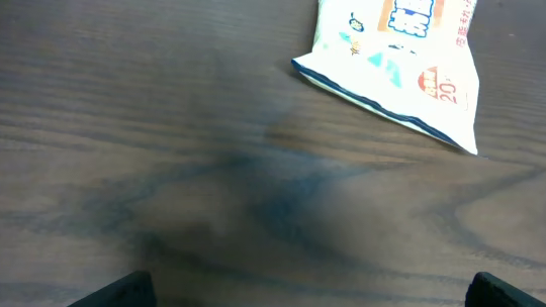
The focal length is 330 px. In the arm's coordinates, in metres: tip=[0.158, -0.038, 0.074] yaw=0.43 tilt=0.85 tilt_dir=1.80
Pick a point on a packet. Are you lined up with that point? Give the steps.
Packet: pixel (402, 42)
Where the gripper would land if lowered vertically: (270, 294)
Gap right in the image ≈ 0.075 m
Gap up in the image ≈ 0.156 m
Image right, in the arm's axes = (cos(yaw), sin(yaw)) = (cos(0.43), sin(0.43)) = (0.909, 0.417)
Image up, in the arm's axes = (-sin(yaw), cos(yaw)) = (-0.417, 0.909)
Move = gap right * image right + gap up * image up = 0.075 * (0.909, 0.417) + 0.156 * (-0.417, 0.909) = (0.003, 0.173) m
New position = tip + move = (0.158, -0.038) + (0.003, 0.173) = (0.161, 0.135) m
Length of the move = sqrt(0.003^2 + 0.173^2) = 0.173 m
Lined up (within 0.02 m)? 0.173 >= 0.02, so no
